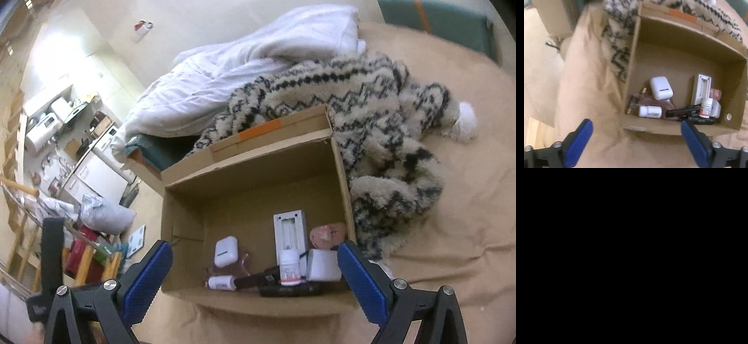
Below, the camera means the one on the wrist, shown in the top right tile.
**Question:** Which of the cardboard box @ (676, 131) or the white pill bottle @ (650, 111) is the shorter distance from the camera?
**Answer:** cardboard box

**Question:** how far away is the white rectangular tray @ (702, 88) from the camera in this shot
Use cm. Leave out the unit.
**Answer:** 27.0

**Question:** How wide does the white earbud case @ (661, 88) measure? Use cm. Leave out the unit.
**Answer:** 4.3

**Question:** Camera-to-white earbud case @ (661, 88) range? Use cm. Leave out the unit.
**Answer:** 24.9

